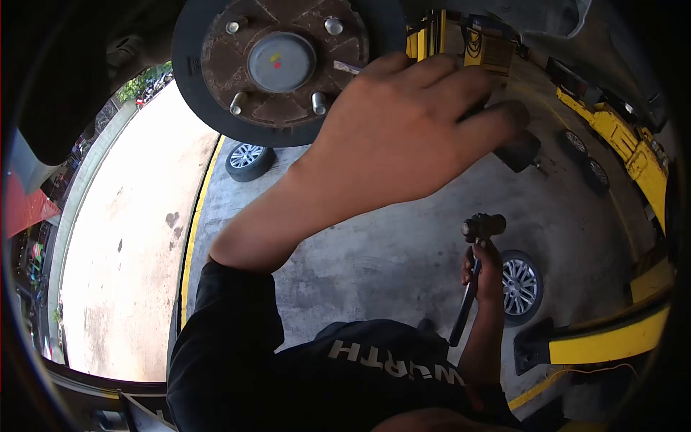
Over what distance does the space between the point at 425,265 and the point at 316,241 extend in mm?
826

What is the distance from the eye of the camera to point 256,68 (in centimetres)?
13.0

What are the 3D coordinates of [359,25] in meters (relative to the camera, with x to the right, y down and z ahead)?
(0.011, -0.147, 0.127)

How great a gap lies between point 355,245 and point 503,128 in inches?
62.22

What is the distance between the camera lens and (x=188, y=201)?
2.113 m

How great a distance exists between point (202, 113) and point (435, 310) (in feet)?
5.228

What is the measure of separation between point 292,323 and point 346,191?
1498 millimetres

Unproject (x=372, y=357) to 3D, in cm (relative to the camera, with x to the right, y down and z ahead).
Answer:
(3.6, 19.6, 25.0)

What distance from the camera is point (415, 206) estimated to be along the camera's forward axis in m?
1.594

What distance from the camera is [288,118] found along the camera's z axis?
195 millimetres

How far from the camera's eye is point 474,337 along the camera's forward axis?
336 mm

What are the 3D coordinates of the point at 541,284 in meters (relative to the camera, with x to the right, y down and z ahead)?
(1.437, 0.529, 1.079)

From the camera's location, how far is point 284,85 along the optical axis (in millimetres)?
148

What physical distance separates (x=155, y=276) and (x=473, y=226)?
2661mm

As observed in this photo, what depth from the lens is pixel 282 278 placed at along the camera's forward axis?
155.2cm

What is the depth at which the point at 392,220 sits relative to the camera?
1620 millimetres

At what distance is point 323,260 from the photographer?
1.615 meters

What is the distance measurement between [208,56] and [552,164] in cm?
337.2
